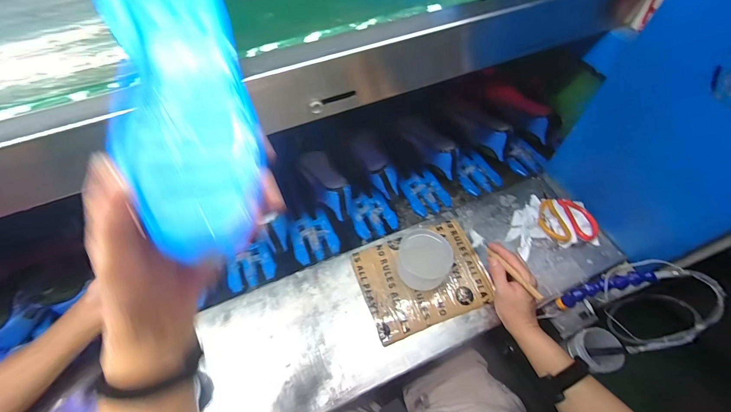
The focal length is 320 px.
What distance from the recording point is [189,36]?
0.765 ft

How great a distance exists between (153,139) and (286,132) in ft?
1.82

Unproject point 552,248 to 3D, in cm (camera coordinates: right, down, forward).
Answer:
(38.4, 8.8, 65.8)

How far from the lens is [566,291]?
57.9 cm

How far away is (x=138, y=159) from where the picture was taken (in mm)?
204

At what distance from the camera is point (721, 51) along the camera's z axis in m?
0.40

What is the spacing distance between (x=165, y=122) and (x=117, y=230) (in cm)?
7.9

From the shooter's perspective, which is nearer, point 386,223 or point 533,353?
point 533,353

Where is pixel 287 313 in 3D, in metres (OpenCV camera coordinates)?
(-0.141, 0.193, 0.577)

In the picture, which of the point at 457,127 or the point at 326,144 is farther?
the point at 457,127

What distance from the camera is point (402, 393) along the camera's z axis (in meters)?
0.72

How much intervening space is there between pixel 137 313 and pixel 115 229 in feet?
0.26

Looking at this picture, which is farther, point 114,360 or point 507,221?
point 507,221

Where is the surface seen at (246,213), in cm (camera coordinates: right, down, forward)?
(-8.5, 0.5, 22.8)

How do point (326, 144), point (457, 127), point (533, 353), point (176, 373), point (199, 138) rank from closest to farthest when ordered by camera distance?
point (199, 138) < point (176, 373) < point (533, 353) < point (326, 144) < point (457, 127)

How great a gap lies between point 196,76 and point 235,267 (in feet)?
1.66

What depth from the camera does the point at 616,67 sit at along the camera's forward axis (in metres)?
0.55

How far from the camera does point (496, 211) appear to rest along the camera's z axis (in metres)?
0.70

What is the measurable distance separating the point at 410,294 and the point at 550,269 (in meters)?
0.29

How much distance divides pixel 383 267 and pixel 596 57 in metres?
0.54

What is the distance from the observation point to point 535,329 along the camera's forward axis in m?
0.51

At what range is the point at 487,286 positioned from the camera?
0.59 m

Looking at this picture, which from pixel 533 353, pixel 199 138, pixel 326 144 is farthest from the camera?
pixel 326 144
